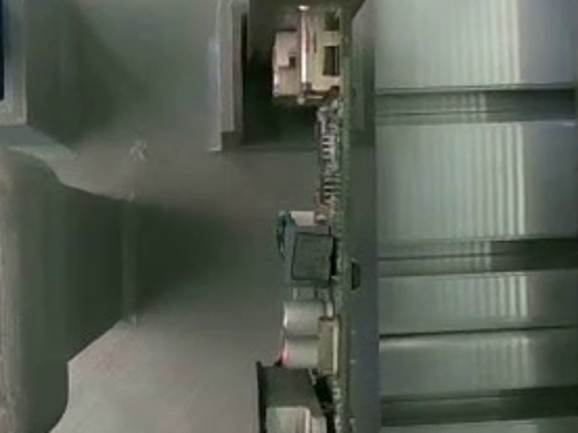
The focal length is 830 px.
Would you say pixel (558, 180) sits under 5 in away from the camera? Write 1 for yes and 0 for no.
0

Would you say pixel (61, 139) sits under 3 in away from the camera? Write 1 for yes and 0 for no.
0

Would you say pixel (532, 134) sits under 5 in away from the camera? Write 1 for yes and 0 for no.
0

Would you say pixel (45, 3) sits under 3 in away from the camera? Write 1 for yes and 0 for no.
0

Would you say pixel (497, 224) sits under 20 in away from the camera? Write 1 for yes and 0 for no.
1

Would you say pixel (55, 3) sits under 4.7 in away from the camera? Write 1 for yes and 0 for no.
0

